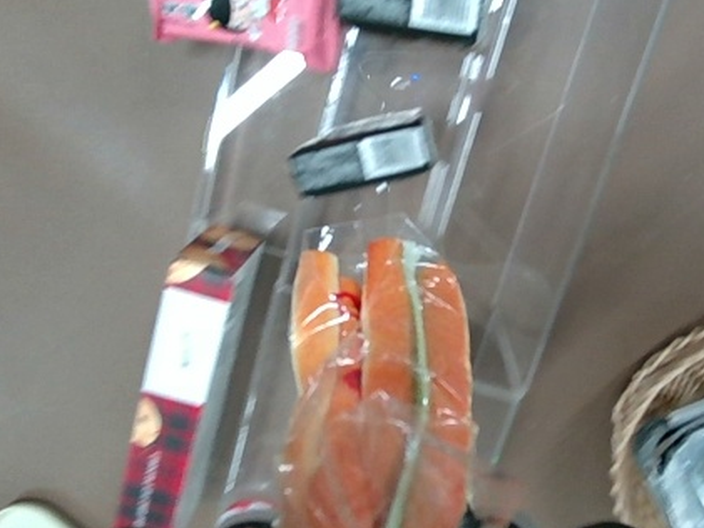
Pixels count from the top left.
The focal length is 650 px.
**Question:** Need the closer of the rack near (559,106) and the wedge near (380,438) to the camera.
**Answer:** The wedge.

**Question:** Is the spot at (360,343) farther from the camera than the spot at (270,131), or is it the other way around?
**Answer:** The spot at (270,131).

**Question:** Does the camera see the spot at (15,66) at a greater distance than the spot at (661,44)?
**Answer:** Yes.

